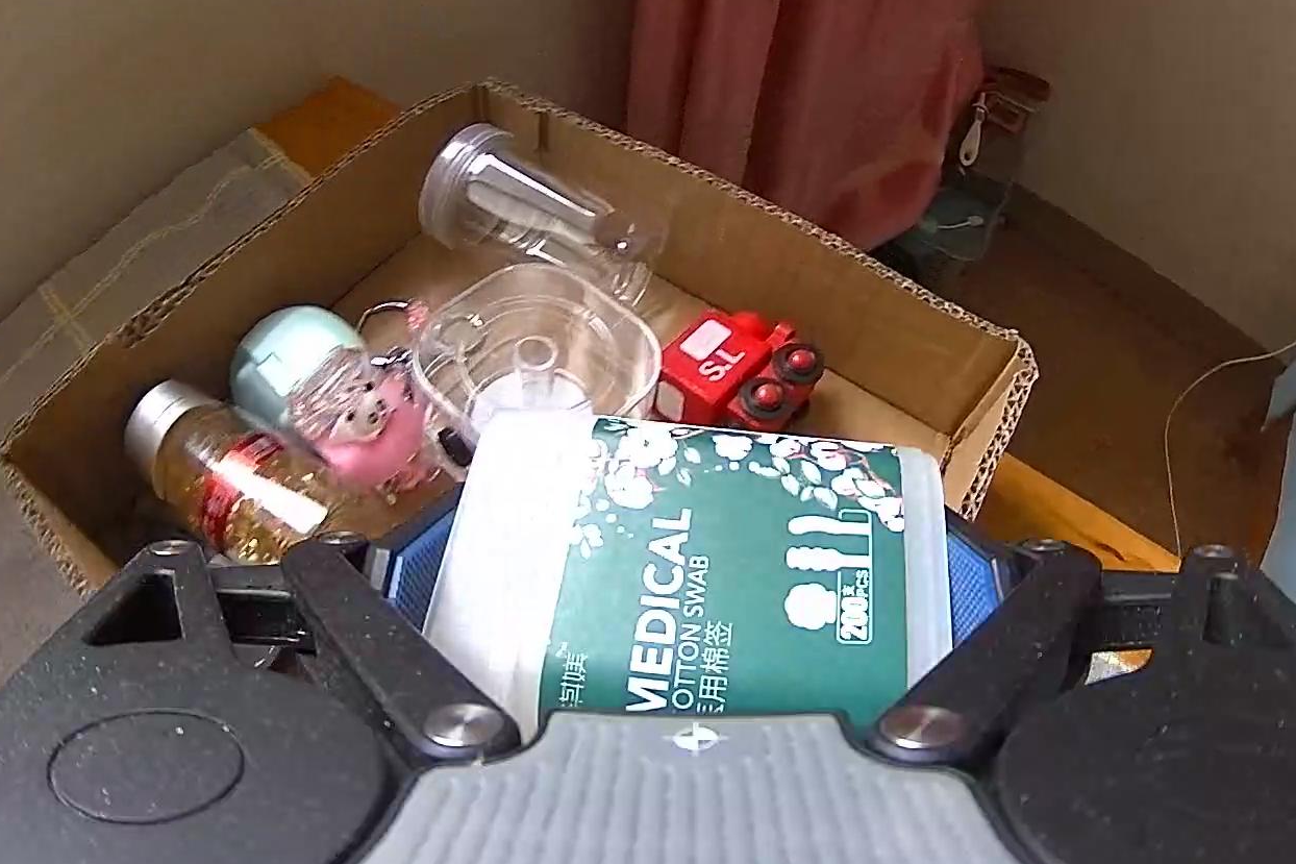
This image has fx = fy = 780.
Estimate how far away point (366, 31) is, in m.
0.431
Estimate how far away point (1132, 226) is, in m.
1.111
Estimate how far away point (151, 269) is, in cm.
30.7
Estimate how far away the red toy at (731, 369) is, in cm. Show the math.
Real size ~ 5.5 cm
Edge pixels: (661, 361), (818, 379)
Size in pixels = sqrt((818 - 661)**2 + (379 - 361)**2) = 158 px
Distance from the camera = focal length * real size / size in pixels = 780 * 5.5 / 158 = 27.2 cm
